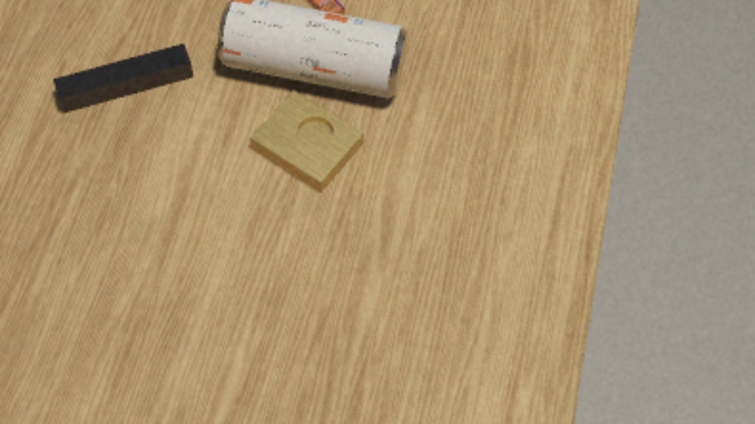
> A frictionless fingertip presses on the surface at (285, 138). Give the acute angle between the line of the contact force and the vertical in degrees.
0°
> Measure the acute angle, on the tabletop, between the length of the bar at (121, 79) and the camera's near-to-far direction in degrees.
66°
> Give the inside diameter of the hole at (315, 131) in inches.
1.0 inches
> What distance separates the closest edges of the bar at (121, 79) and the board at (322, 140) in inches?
2.9 inches
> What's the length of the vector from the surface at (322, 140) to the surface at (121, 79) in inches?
6.1 inches
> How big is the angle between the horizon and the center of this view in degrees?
61°
